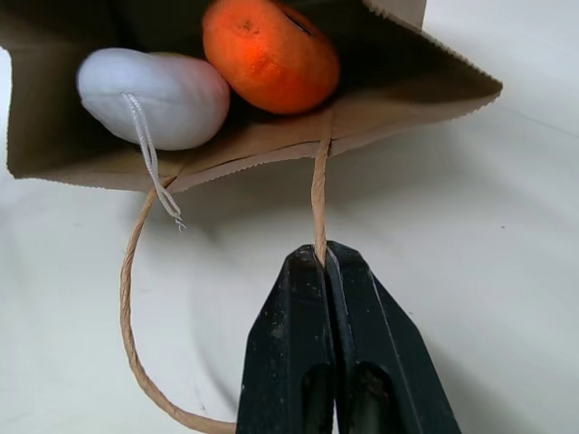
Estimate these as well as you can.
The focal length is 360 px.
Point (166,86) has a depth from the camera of 5.7 in.
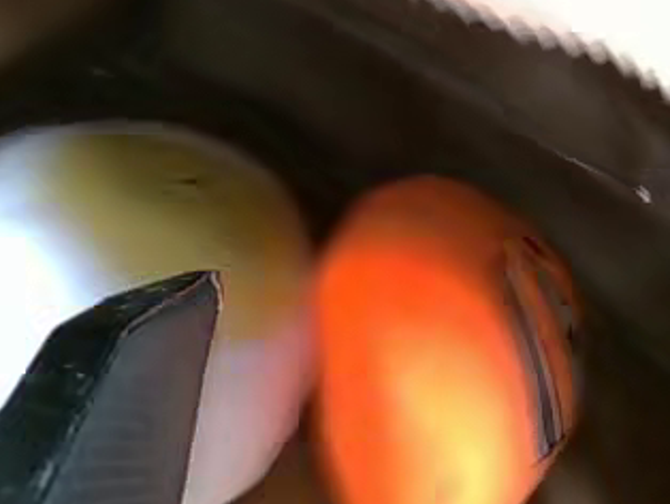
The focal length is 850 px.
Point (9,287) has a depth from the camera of 5.5 in.
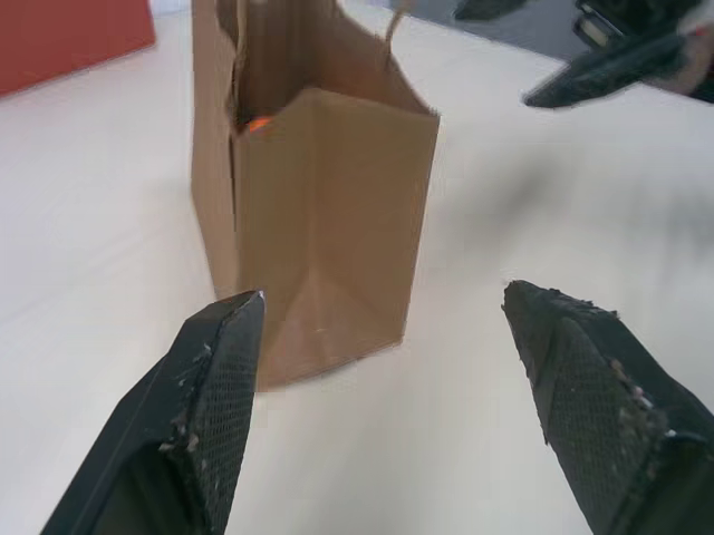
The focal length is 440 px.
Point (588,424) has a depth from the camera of 2.7 in.
